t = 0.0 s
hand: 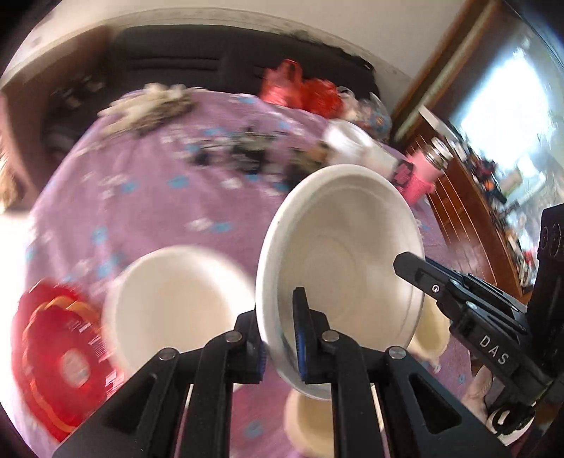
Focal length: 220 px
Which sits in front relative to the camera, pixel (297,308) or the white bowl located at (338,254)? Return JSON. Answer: {"result": "pixel (297,308)"}
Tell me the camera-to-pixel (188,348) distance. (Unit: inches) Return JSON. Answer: {"result_in": 7.9}
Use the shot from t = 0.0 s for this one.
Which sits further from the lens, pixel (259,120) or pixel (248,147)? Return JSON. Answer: {"result": "pixel (259,120)"}
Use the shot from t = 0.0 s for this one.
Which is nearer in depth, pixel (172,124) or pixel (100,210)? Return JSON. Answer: {"result": "pixel (100,210)"}
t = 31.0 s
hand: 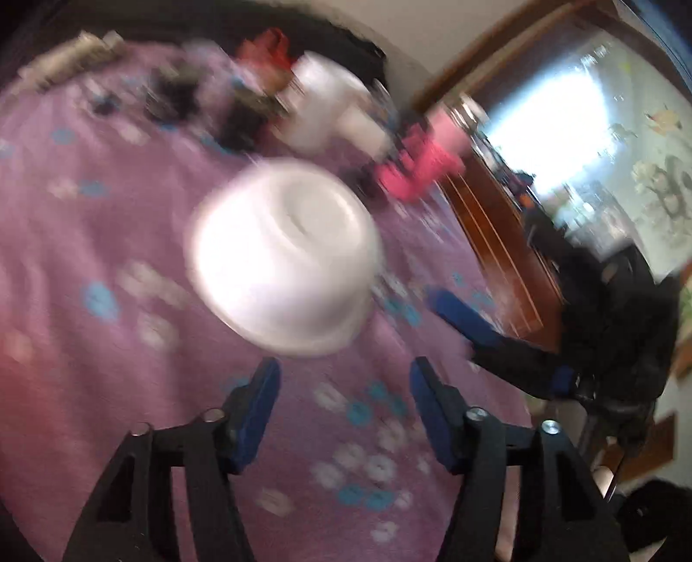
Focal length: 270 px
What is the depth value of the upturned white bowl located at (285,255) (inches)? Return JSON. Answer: {"result_in": 5.6}
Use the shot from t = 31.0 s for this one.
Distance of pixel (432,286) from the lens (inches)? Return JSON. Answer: {"result_in": 12.6}
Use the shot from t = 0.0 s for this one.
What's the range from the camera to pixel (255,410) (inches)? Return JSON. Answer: {"result_in": 7.4}
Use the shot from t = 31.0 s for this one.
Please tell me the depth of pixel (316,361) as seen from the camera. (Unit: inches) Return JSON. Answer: {"result_in": 7.2}
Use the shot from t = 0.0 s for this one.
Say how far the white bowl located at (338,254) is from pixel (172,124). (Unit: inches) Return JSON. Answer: {"result_in": 16.4}
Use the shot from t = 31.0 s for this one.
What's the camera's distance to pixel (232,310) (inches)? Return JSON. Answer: {"result_in": 6.3}
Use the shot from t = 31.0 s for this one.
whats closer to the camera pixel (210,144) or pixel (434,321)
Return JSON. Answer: {"result": "pixel (210,144)"}
